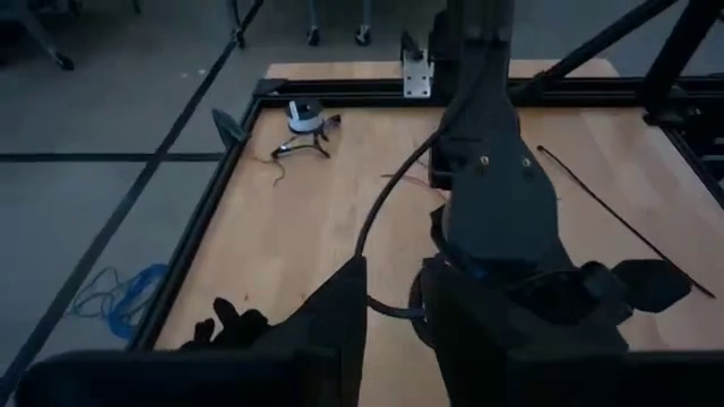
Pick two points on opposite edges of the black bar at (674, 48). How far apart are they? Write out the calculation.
Physical size ≈ 4.1 cm
Endpoints: (666, 43), (690, 58)
Apparent size = √((690 − 666)² + (58 − 43)²) = 28 px
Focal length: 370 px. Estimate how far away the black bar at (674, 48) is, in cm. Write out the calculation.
Distance from the camera = focal length × physical size ÷ apparent size = 370 × 4.1 ÷ 28 = 54.2 cm
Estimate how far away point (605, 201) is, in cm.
52.1
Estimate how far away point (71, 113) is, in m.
2.160
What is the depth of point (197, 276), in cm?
47.2
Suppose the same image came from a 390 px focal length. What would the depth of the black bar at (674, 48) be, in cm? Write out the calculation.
Distance from the camera = focal length × physical size ÷ apparent size = 390 × 4.1 ÷ 28 = 57.1 cm
